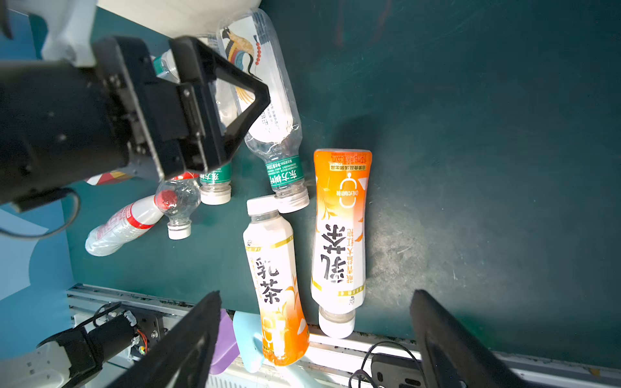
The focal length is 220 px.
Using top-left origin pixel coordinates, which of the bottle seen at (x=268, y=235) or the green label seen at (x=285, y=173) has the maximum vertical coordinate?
the bottle
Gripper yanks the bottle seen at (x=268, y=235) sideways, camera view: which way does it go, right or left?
right
